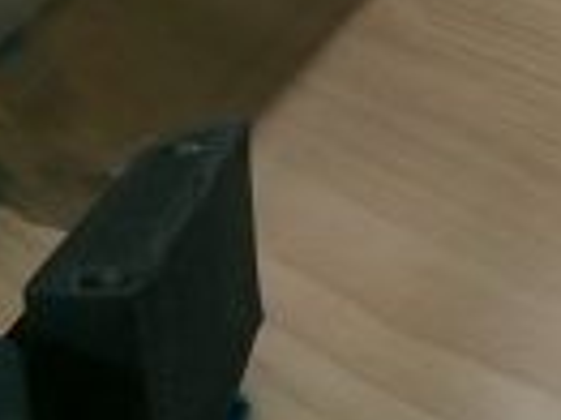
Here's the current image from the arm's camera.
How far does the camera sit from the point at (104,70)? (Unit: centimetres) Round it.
17
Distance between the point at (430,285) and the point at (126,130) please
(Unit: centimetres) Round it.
7
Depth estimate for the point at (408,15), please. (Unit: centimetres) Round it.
22
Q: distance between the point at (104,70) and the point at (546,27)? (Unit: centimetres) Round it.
10
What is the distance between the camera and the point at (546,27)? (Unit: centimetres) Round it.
21
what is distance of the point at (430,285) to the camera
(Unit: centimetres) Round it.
18
